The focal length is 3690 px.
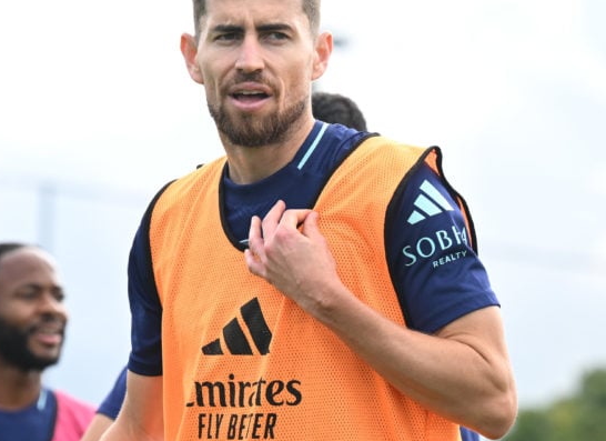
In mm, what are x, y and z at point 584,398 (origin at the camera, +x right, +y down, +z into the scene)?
(4734, 2988, 62153)

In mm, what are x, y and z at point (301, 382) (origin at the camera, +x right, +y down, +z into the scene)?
(-3, 279, 6352)

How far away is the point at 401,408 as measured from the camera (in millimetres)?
6326

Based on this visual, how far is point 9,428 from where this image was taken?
10.9 meters

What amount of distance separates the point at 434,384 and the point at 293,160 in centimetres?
75

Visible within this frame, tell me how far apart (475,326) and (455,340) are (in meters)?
0.07

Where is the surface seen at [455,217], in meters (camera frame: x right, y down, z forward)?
(0.26, -0.01, 6.36)

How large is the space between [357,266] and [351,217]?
0.30ft

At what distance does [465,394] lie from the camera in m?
6.08

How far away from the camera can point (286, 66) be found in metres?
6.44

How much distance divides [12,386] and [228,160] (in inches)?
174

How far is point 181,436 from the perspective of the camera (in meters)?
6.64

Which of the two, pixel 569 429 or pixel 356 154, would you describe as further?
pixel 569 429

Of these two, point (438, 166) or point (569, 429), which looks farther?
point (569, 429)

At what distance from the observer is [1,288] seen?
11.4 metres

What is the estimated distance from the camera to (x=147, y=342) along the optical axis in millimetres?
7243

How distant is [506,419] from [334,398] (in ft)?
1.02

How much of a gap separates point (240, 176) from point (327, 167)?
266 millimetres

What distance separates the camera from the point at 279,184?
21.8 ft

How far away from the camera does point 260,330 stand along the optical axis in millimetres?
6474
